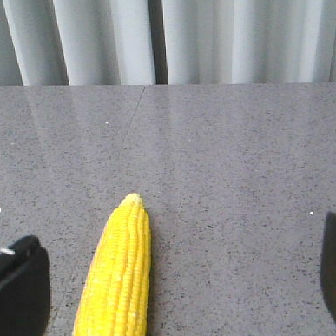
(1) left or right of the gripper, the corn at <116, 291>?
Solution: left
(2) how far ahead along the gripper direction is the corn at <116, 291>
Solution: 158 mm
